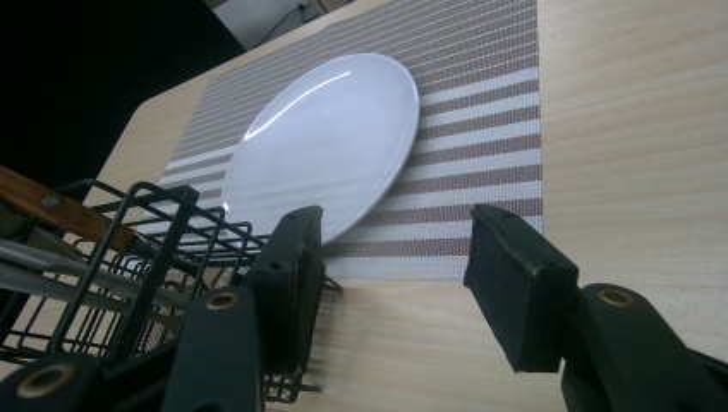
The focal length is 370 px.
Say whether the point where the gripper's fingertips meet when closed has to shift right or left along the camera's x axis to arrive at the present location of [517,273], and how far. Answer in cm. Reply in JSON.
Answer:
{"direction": "right", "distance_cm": 2.2}

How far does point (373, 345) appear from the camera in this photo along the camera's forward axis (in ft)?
0.722

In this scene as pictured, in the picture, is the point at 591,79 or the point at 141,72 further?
the point at 141,72

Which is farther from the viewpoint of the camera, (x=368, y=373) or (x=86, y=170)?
(x=86, y=170)

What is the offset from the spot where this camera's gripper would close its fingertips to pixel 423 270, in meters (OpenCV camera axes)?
(0.027, 0.032, 0.114)

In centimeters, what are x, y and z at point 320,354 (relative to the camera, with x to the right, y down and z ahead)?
(-2.8, 9.4, 23.6)

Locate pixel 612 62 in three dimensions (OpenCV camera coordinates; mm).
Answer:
(152, -88, 226)

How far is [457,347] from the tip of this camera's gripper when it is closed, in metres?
0.114

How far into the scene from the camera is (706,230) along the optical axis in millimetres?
164

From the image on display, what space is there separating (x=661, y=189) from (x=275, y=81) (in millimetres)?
387

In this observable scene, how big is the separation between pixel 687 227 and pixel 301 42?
1.384ft

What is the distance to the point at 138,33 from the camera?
1.199m

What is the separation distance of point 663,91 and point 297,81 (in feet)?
0.959

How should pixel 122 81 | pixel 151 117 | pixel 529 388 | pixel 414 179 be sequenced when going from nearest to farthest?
1. pixel 529 388
2. pixel 414 179
3. pixel 151 117
4. pixel 122 81

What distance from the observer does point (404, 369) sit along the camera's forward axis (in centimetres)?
20.4

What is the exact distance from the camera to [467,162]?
24.6 cm

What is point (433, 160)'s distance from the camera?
0.261 metres

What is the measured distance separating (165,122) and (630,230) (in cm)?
59.3

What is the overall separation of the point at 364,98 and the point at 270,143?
0.106 meters

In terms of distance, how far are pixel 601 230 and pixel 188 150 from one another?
46.0cm

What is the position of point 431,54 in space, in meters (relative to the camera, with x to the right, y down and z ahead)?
(0.058, -0.130, 0.316)

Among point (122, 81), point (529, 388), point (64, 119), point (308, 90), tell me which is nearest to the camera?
point (529, 388)

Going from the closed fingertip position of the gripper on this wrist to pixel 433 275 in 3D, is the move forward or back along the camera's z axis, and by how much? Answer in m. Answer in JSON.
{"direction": "forward", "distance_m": 0.109}

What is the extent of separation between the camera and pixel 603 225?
187 mm

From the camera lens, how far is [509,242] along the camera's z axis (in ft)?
0.267

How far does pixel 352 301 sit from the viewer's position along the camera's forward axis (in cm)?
24.2
